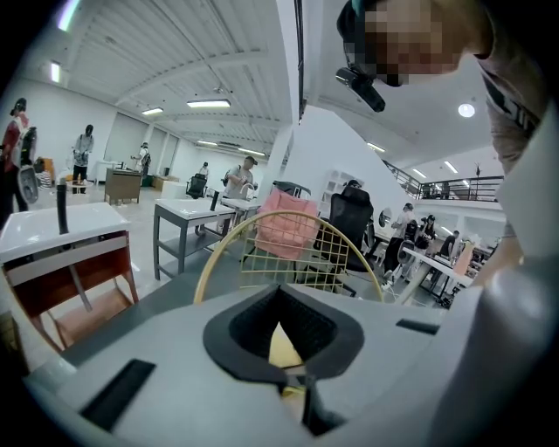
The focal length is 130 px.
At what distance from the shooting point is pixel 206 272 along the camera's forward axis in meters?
0.179

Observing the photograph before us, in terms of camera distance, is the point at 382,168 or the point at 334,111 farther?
the point at 334,111

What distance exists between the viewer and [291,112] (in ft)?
6.800

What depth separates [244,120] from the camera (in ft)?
9.896

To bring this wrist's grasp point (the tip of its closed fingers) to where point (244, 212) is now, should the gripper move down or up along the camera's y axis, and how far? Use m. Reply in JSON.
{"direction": "up", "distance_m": 0.174}

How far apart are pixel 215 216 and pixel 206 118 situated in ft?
13.358

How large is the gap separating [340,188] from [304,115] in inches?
96.68

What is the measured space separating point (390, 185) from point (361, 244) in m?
3.185

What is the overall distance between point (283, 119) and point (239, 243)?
266.8 cm

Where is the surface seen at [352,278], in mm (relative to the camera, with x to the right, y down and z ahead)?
(1138, 883, 1758)

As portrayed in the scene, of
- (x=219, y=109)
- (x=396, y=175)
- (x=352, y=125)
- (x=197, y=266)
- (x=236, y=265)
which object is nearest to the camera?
(x=197, y=266)

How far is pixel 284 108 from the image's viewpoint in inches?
79.61

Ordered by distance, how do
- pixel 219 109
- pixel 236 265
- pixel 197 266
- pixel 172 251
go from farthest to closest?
1. pixel 219 109
2. pixel 236 265
3. pixel 197 266
4. pixel 172 251

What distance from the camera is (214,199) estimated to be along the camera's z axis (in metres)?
1.091

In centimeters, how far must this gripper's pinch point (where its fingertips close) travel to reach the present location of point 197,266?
127.7

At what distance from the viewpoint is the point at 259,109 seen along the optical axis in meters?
2.562

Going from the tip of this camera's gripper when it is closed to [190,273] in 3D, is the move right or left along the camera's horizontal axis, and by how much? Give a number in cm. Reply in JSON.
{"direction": "left", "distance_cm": 74.6}

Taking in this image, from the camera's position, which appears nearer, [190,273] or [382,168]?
[190,273]

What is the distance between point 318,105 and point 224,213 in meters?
7.443

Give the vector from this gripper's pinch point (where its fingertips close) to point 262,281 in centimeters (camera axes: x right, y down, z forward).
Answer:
(-15.4, 52.0, 104.9)

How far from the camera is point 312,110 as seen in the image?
3225 millimetres

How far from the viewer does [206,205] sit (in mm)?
1191

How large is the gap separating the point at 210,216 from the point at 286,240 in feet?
2.436

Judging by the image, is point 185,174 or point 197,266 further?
point 185,174

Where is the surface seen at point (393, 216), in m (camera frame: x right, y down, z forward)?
(3.418, -0.106, 3.153)

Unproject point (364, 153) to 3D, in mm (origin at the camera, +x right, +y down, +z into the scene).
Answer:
(2454, -1914, 3086)

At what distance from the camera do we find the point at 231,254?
4.920 feet
